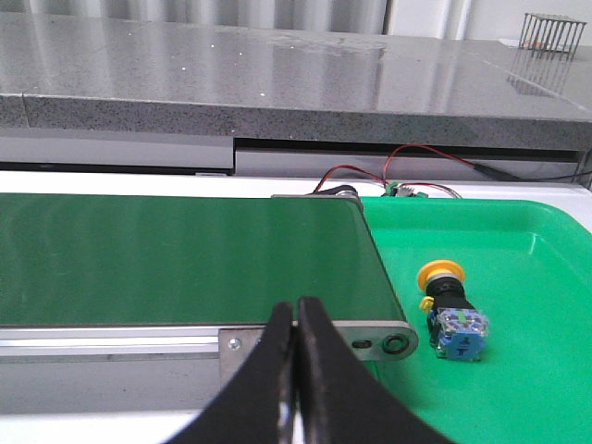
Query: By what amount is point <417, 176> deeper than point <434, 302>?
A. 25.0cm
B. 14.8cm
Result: A
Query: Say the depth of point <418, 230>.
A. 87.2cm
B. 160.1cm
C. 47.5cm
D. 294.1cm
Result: C
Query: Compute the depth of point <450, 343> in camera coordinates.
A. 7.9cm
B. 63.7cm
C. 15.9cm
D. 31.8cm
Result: D
